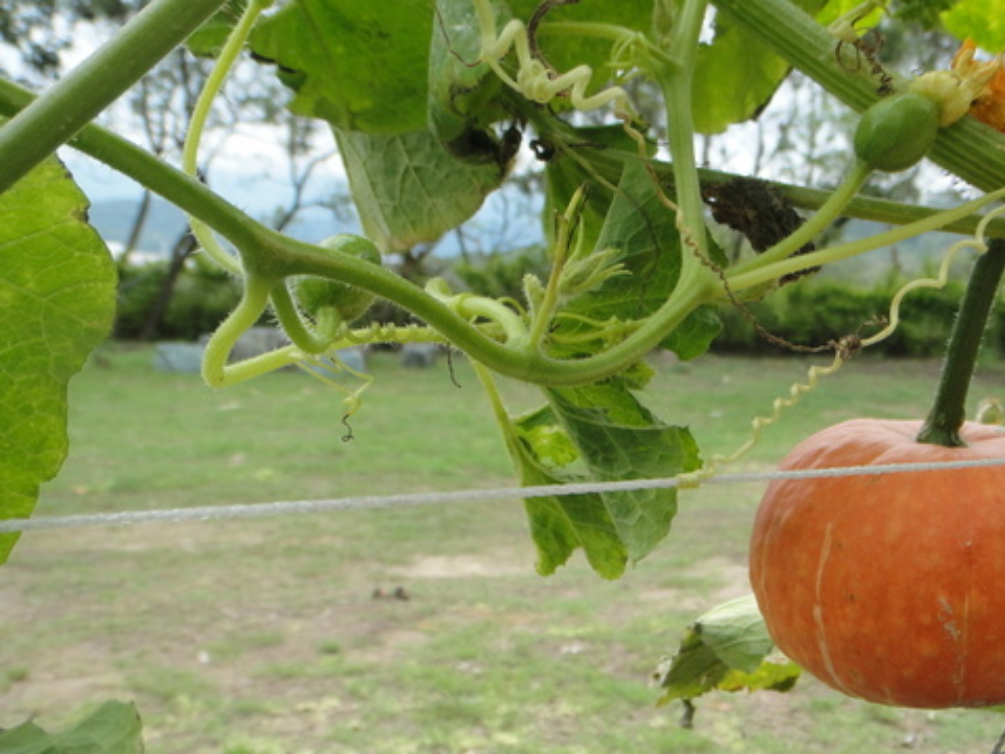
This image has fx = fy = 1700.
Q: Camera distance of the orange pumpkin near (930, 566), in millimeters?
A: It's 640 millimeters away.
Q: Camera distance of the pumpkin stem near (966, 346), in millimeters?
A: It's 686 millimeters away.
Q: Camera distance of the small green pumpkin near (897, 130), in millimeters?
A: It's 585 millimeters away.
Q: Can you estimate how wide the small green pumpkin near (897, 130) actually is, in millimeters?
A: My estimate is 33 millimeters.
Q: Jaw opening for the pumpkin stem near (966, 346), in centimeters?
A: Around 1.2 centimeters across.
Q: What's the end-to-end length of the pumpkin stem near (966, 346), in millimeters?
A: Roughly 86 millimeters.
